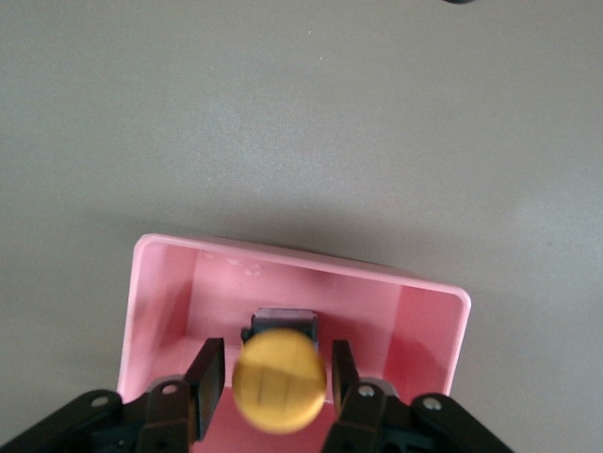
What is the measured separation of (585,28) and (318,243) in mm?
206

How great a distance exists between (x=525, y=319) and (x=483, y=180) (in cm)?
9.5

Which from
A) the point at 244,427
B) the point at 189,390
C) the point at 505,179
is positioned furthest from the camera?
the point at 505,179

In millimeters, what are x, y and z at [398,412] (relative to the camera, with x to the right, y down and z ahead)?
(29, 57, 111)

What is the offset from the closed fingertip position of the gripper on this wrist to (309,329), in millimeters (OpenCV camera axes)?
(14, -3, 38)

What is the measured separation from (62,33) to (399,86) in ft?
0.659

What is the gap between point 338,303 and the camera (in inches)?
9.01

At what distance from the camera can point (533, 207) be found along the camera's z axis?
22.8 cm

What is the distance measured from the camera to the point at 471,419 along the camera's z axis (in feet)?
0.332

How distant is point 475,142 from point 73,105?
244mm

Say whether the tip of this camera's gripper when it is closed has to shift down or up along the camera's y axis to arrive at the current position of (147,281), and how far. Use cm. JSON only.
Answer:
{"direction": "up", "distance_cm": 3.6}

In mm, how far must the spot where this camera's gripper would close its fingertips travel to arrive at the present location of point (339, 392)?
44

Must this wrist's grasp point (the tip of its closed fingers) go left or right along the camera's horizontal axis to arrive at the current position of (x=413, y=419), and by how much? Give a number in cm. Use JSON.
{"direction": "right", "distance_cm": 4.3}

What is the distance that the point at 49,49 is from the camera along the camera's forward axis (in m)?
0.212

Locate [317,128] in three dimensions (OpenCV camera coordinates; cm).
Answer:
(0.8, -6.0, 22.0)

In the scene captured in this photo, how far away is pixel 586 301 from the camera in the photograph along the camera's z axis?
9.23 inches

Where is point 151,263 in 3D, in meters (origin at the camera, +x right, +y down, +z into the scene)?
(-0.068, 0.016, 0.161)

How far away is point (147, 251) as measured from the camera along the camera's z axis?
0.504 feet

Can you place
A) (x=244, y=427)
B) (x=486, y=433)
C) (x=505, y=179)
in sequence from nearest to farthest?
(x=486, y=433) → (x=244, y=427) → (x=505, y=179)

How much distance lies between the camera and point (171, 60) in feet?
0.704

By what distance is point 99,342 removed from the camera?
9.05 inches

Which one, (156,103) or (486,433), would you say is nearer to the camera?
(486,433)

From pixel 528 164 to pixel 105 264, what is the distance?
0.270 m

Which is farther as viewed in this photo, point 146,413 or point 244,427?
point 244,427

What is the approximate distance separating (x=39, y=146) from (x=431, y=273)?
25.3 cm

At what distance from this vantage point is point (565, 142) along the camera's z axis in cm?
22.4
